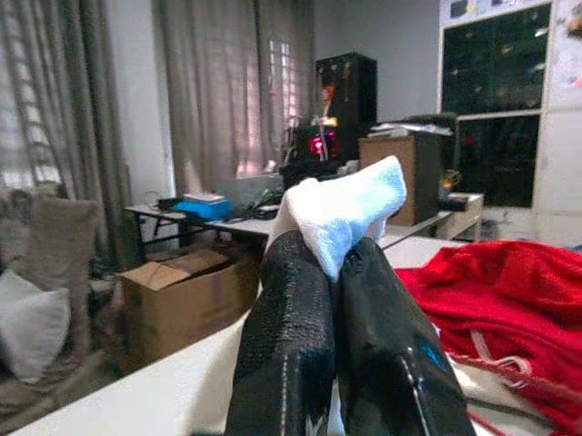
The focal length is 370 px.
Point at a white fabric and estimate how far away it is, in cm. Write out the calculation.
Pixel: (35, 315)
Opposite edges: (35, 286), (35, 381)
Size in pixels = 381 - 286 = 95 px
True size: about 26.5 cm
Depth = focal length * true size / size in pixels = 370 * 26.5 / 95 = 103.2 cm
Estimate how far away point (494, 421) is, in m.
0.405
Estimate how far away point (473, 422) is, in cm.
40.2
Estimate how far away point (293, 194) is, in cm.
8.7
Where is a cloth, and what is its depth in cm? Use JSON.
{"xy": [510, 292], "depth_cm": 48.3}
